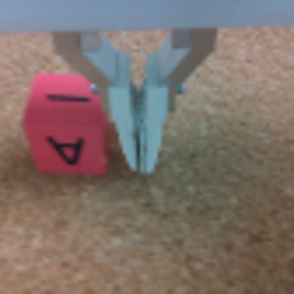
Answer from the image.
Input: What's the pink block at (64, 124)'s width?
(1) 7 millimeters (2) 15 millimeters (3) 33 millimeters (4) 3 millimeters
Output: (3)
